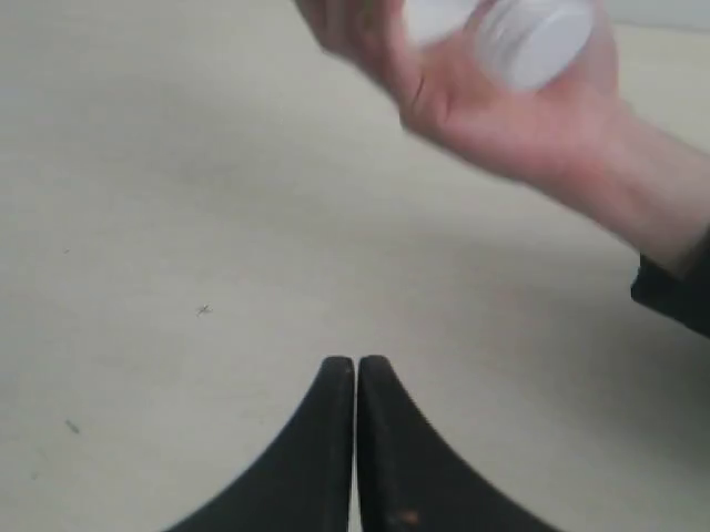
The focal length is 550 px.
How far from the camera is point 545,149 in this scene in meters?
0.211

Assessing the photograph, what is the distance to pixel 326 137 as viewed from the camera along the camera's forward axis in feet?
1.575

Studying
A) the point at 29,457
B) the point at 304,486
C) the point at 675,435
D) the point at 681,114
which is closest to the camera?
the point at 304,486

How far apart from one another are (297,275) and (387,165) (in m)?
0.124

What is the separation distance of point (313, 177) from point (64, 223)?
0.209 metres

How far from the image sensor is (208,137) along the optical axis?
1.632ft

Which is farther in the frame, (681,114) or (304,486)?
(681,114)

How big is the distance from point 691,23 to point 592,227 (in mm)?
239

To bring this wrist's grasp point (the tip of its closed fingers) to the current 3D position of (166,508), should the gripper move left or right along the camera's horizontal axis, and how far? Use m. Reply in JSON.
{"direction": "left", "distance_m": 0.109}

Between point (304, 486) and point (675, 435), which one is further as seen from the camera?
point (675, 435)

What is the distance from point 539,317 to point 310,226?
0.591 feet

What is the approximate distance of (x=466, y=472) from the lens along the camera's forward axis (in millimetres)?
75

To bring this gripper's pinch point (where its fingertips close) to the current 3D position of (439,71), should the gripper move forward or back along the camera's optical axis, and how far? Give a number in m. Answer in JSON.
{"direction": "forward", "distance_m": 0.076}

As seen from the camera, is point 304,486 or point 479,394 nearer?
point 304,486

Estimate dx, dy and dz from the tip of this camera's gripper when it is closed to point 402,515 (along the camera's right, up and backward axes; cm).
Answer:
(0.4, 0.3, 5.7)

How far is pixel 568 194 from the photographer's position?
0.738 ft

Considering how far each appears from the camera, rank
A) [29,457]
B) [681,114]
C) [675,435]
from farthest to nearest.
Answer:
[681,114], [29,457], [675,435]

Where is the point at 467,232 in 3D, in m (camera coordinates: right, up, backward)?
(0.085, 0.009, -0.405)

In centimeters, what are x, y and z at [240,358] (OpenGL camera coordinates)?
(-7.6, -7.7, -36.7)

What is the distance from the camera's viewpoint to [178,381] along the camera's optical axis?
0.363 metres

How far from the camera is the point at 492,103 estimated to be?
0.202 metres

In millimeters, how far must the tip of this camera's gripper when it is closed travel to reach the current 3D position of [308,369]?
243

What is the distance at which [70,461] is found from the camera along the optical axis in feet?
1.113

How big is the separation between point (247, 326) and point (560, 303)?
21.2 centimetres

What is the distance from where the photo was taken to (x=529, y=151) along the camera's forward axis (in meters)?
0.210

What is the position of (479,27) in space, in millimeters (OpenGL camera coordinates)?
(44, 76, -192)

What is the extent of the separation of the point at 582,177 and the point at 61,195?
1.405 feet
